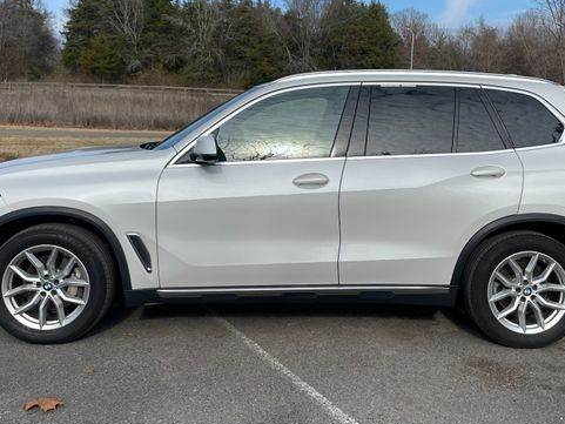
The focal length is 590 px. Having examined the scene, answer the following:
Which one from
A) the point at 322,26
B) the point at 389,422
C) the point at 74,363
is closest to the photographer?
the point at 389,422

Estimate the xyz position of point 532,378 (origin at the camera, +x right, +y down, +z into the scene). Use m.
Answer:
(1.53, 1.02, 3.63)

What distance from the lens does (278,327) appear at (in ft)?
14.6

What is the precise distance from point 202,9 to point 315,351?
68040mm

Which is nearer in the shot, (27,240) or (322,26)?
(27,240)

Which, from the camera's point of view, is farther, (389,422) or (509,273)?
(509,273)

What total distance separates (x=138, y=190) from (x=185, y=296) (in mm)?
773

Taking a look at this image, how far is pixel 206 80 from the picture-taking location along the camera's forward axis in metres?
63.9

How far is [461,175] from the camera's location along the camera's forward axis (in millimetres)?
3898

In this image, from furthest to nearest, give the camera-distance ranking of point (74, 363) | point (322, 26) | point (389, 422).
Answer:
point (322, 26)
point (74, 363)
point (389, 422)

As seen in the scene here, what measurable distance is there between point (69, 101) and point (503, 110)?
27.5 meters

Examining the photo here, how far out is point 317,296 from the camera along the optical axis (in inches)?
159

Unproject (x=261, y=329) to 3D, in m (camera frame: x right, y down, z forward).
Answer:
(-0.15, 0.86, 4.40)

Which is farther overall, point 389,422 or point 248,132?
point 248,132

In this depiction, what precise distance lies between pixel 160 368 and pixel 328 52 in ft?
214

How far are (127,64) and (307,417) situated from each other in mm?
69137

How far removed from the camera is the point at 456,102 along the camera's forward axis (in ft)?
13.4

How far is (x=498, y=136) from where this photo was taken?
4004 mm

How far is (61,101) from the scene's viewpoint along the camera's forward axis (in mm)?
28498

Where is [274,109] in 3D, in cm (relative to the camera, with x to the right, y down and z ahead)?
(-6, -71, 408)

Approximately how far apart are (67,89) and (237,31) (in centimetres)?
3870

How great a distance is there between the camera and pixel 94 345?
162 inches

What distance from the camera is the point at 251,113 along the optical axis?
13.4 feet
